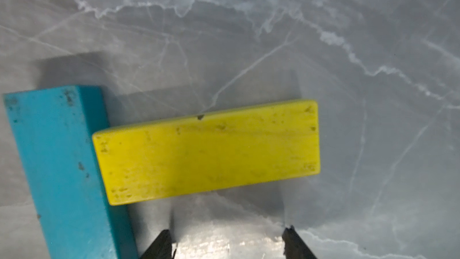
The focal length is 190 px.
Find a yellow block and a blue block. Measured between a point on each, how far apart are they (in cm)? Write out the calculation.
Yellow block: pixel (162, 158), depth ≈ 7.9 cm
Blue block: pixel (55, 117), depth ≈ 7.5 cm
Offset in the image plane ≈ 4.3 cm
Depth offset = 7.9 − 7.5 = 0.4 cm
Total distance = √(offset in the image plane² + depth offset²) = √(4.3² + 0.4²) = 4.3 cm
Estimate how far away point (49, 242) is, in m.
0.083
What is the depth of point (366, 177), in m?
0.099
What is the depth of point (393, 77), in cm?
9.1
